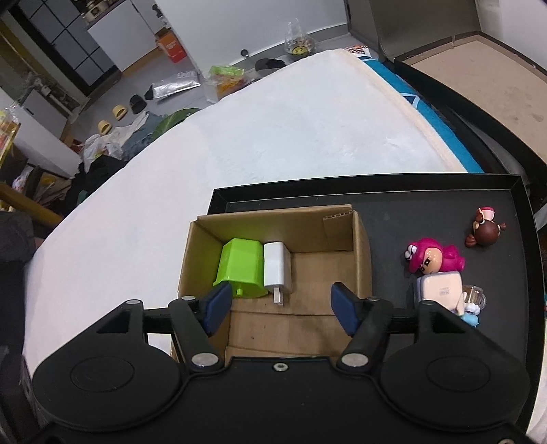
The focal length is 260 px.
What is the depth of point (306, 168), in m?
0.348
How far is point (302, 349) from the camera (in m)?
0.250
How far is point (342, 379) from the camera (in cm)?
5.0
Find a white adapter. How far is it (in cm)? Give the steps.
Location: (275, 266)
Edge pixels: (277, 242), (278, 304)
Apparent span = √((278 - 277)² + (304 - 242)²) = 62 px
True span ≈ 6.5 cm
Depth = focal length · true span / apparent span = 260 · 6.5 / 62 = 27.3 cm
